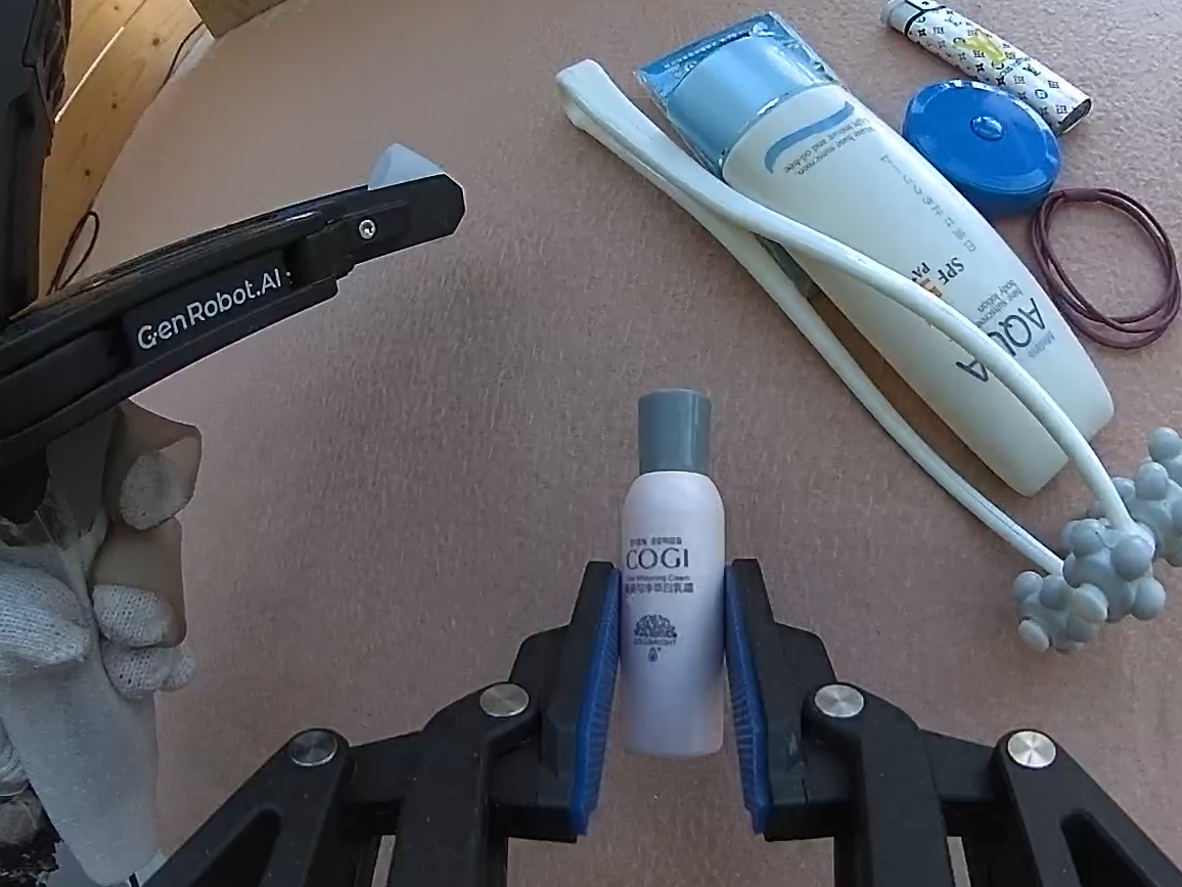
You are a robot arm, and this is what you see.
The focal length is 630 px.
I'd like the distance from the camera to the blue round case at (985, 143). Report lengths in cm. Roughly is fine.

15 centimeters

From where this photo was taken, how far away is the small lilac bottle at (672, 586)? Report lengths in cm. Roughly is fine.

11 centimeters

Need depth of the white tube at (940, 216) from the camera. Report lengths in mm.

136 millimeters

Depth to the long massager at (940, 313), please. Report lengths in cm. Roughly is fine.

12 centimeters

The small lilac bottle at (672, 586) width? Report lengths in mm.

19 millimeters

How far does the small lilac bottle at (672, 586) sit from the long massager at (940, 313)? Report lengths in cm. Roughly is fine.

8 centimeters

